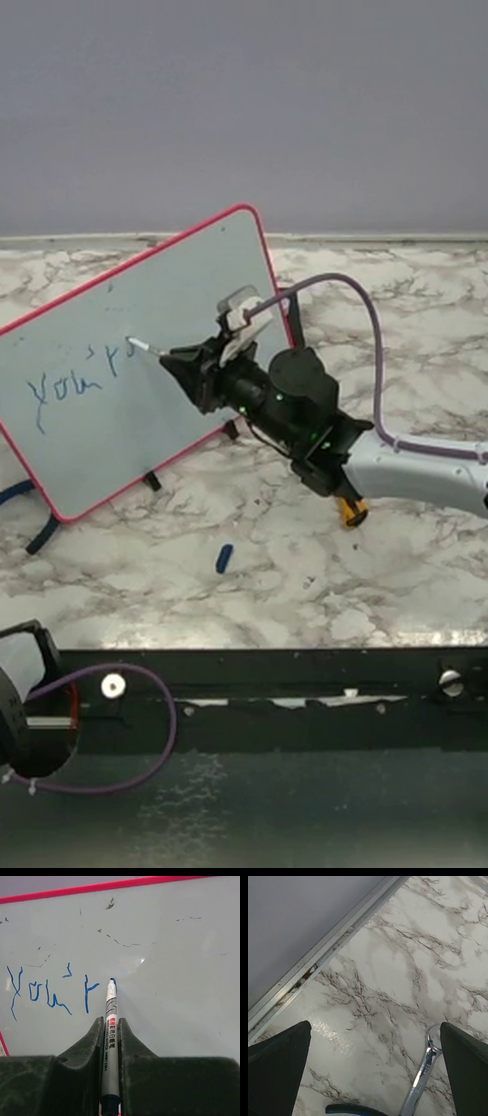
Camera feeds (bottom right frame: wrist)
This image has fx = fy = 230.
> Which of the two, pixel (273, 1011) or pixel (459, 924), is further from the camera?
pixel (459, 924)
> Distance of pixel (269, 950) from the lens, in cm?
30.7 centimetres
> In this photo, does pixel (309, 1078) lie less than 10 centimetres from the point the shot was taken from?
no
